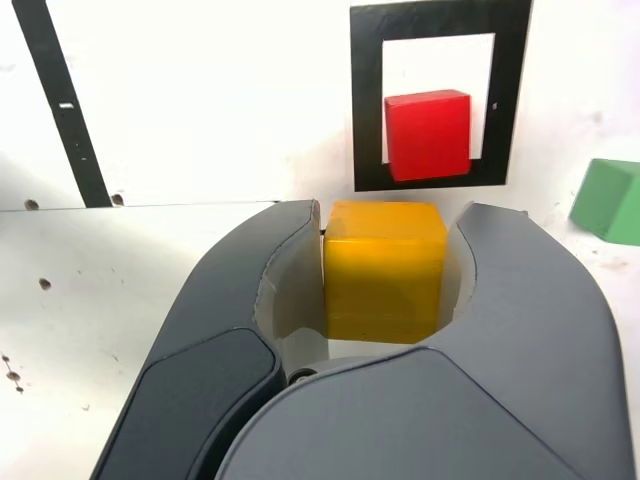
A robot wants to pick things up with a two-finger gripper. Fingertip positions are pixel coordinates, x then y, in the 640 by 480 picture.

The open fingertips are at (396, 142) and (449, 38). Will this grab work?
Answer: No

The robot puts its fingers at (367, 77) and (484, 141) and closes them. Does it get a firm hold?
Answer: Yes

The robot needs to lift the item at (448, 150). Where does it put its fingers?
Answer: [[367, 136], [475, 123]]

